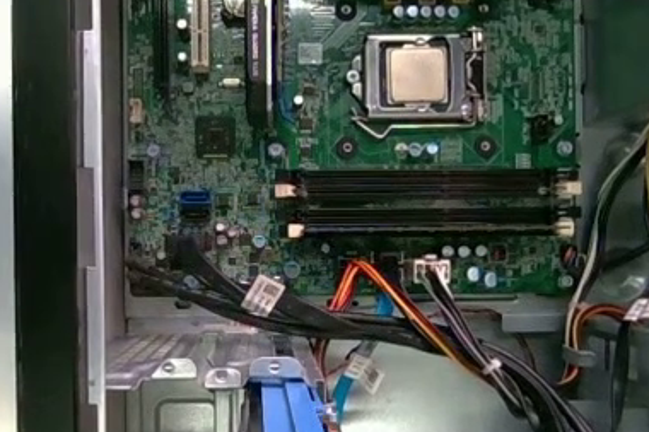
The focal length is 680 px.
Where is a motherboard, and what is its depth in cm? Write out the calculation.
Location: (350, 28)
Endpoints: (126, 71), (574, 66)
Size in pixels = sqrt((574 - 126)**2 + (71 - 66)**2) = 448 px
Real size ~ 24.3 cm
Distance from the camera = focal length * real size / size in pixels = 680 * 24.3 / 448 = 36.9 cm
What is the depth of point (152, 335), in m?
0.367
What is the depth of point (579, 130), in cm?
37.3
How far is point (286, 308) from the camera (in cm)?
29.9
